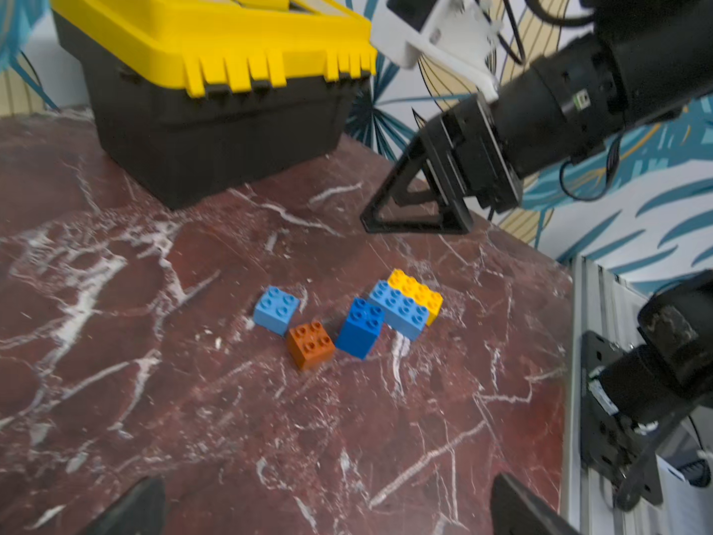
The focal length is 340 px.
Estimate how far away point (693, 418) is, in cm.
39.8
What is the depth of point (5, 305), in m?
0.260
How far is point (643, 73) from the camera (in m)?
0.164
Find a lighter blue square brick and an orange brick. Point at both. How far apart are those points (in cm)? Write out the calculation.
Lighter blue square brick: pixel (277, 304), depth ≈ 31.4 cm
Orange brick: pixel (310, 345), depth ≈ 29.4 cm
Gap across the image ≈ 4.6 cm
Depth gap = 31.4 - 29.4 = 2.0 cm
Total distance = √(gap across the image² + depth gap²) = √(4.6² + 2.0²) = 5.0 cm
